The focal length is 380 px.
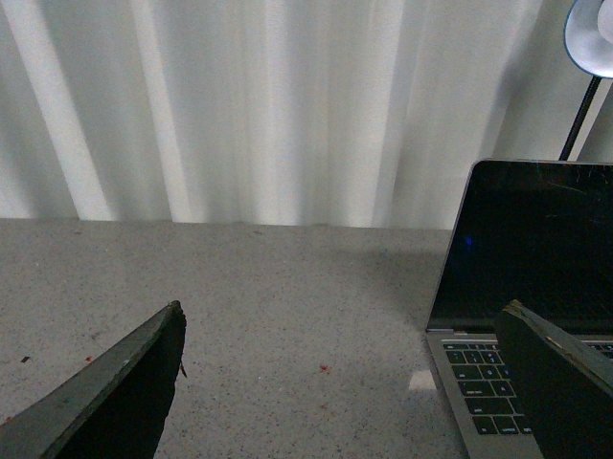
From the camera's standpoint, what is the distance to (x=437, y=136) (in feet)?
1.919

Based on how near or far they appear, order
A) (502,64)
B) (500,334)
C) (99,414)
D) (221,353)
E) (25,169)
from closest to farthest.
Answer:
(99,414)
(500,334)
(221,353)
(502,64)
(25,169)

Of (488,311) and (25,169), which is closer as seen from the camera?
(488,311)

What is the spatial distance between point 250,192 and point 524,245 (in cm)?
40.0

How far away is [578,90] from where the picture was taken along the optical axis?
1.704 feet

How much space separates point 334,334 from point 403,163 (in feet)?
0.988

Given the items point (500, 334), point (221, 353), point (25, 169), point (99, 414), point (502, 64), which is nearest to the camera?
point (99, 414)

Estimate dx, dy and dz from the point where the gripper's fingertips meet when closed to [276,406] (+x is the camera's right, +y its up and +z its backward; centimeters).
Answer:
(-3.6, -13.7, -24.9)

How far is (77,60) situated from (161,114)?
0.126m

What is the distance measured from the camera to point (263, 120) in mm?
547

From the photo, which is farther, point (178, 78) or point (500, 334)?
point (178, 78)

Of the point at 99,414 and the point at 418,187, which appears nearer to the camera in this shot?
the point at 99,414

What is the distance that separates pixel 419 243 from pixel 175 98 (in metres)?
0.423

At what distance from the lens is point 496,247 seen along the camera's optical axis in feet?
1.220

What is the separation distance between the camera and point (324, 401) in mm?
358

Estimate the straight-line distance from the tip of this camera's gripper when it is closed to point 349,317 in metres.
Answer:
0.364

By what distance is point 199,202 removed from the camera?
629 mm

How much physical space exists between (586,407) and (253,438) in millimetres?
305

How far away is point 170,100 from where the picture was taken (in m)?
0.536

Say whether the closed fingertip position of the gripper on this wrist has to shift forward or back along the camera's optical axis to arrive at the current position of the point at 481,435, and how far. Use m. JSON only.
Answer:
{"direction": "forward", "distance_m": 0.226}

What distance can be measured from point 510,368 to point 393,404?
293 millimetres

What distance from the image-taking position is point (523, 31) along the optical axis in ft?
1.574

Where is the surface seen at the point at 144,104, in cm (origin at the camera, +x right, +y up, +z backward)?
(-23.9, 19.3, -56.0)

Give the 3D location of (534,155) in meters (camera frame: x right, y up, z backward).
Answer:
(0.355, 0.124, -0.587)

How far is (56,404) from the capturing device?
0.064 metres

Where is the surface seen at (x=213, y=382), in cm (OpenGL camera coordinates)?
(-9.1, -14.3, -37.2)

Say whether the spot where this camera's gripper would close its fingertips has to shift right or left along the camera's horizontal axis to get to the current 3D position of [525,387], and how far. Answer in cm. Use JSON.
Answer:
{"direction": "right", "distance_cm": 4.2}
